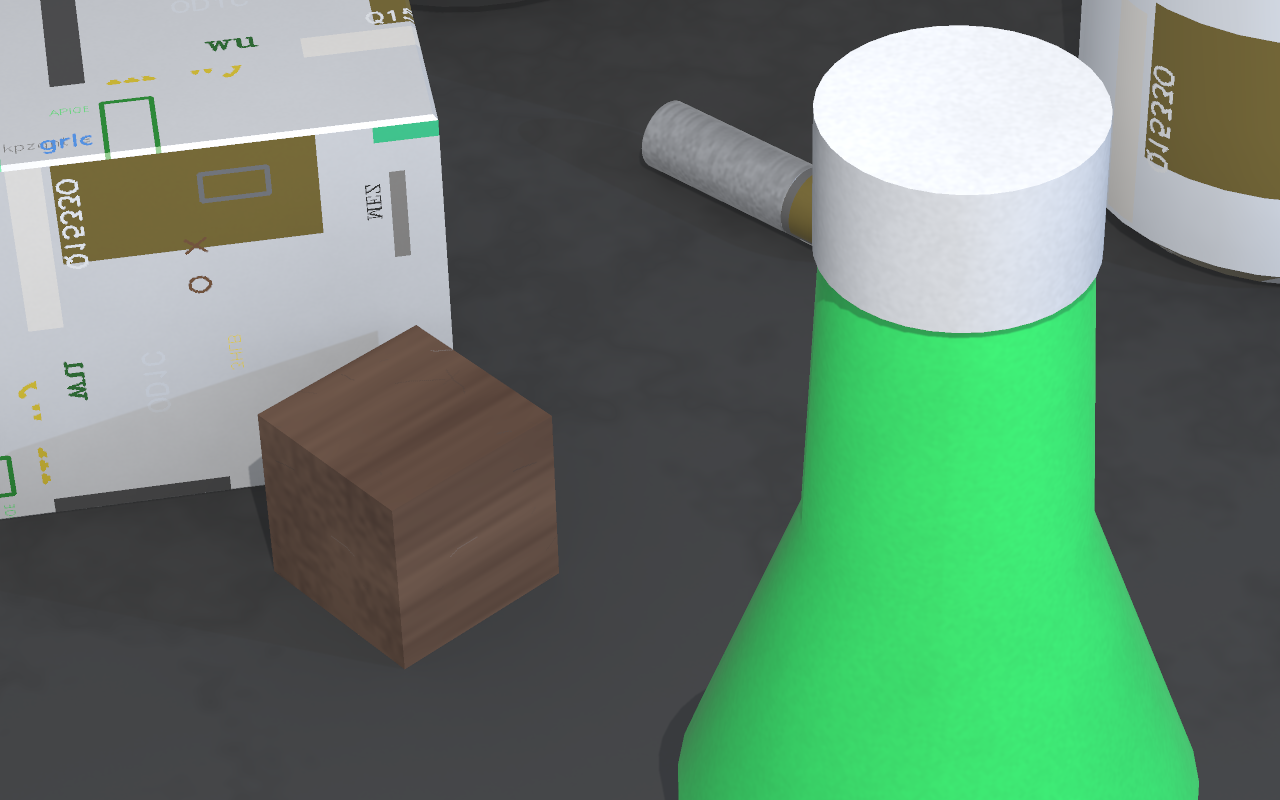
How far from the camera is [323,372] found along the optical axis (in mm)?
690

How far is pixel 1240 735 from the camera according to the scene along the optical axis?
2.128 feet

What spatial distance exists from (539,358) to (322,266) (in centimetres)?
6.9

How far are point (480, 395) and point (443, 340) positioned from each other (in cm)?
2.7

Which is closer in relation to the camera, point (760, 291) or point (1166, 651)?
point (1166, 651)

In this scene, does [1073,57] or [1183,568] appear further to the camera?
[1183,568]

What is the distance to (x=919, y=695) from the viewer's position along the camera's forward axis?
0.41 metres

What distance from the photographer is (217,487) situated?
2.303 feet

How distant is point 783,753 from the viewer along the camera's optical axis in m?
0.42

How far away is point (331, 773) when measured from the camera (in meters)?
0.65

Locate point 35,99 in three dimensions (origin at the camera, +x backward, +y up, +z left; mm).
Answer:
(-667, 52, 104)

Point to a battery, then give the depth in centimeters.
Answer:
(731, 167), 75.9 centimeters

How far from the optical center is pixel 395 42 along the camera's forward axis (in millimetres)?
678

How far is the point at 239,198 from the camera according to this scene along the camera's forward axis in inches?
26.13

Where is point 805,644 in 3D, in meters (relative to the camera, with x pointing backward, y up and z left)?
(-0.419, -0.026, -0.018)

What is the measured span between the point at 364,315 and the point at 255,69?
0.156ft

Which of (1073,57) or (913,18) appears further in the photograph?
(913,18)

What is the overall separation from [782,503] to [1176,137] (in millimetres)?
106
